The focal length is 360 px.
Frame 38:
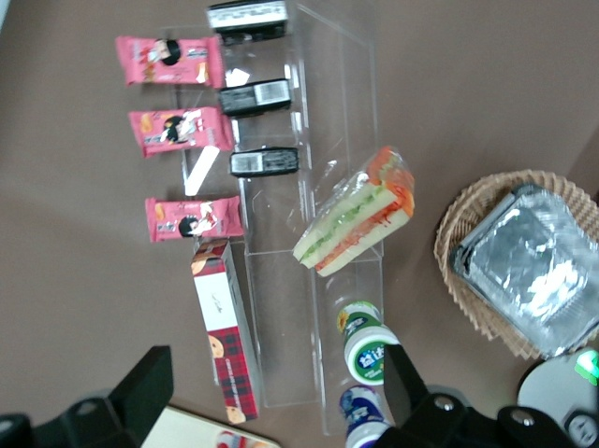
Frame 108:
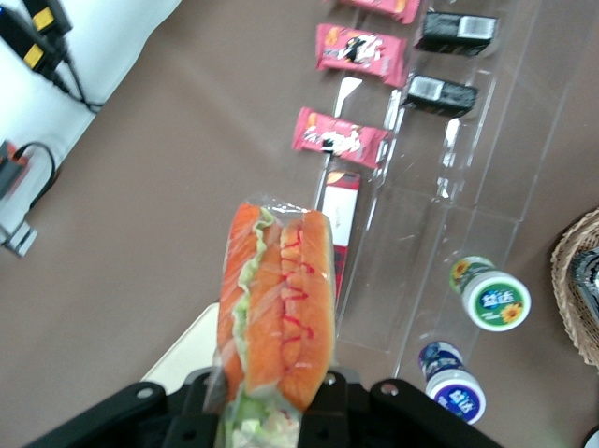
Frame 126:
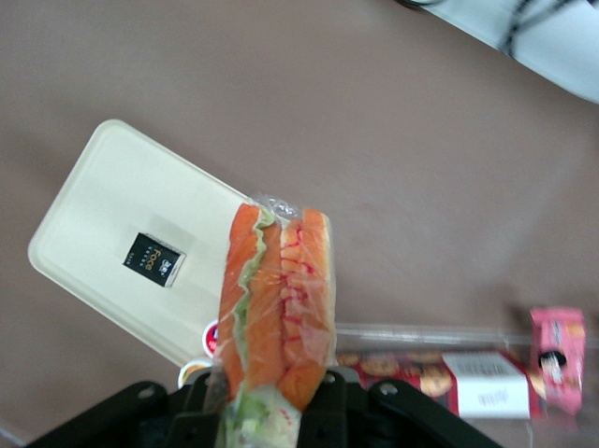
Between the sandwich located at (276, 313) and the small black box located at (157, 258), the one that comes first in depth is the sandwich.
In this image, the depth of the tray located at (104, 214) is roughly fifty-six centimetres.
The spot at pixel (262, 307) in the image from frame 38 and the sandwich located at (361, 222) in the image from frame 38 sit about thirty-one centimetres from each other.
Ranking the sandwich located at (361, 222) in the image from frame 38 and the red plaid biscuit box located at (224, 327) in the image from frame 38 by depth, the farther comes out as the red plaid biscuit box.
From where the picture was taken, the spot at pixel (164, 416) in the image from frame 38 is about sixty centimetres away.
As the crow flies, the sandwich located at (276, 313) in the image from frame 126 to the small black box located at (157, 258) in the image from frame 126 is forty-five centimetres.
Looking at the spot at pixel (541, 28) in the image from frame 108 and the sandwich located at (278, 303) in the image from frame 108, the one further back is the spot at pixel (541, 28) in the image from frame 108.
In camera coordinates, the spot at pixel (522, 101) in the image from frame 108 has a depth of fifty centimetres.
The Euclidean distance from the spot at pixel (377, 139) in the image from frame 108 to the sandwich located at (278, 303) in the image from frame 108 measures forty-one centimetres.
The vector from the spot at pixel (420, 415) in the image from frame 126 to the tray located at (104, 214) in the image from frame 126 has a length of fifty-eight centimetres.
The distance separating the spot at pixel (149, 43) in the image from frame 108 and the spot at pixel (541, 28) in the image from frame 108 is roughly fifty-eight centimetres.
